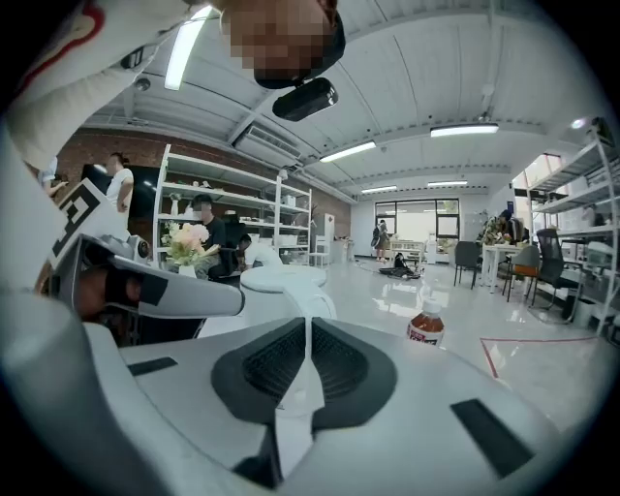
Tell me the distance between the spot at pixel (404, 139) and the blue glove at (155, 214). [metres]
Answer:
no blue glove in view
Work out how far the spot at pixel (391, 192) is from the small bottle at (426, 325). [metres]
Answer:
6.37 meters
